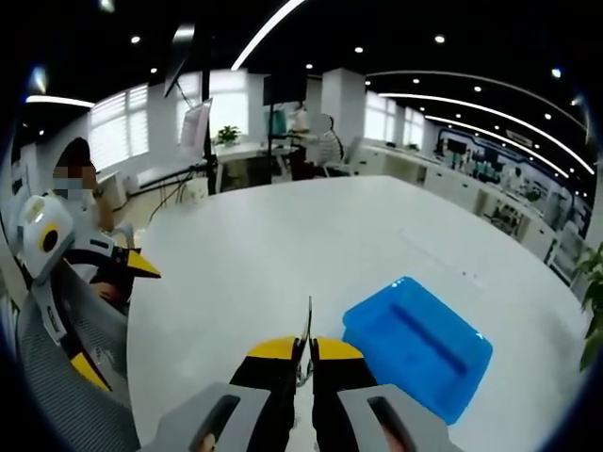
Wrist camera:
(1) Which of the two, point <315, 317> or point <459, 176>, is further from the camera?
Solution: point <459, 176>
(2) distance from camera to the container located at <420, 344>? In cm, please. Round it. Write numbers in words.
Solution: twenty centimetres
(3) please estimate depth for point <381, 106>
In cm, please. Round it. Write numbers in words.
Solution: four hundred four centimetres
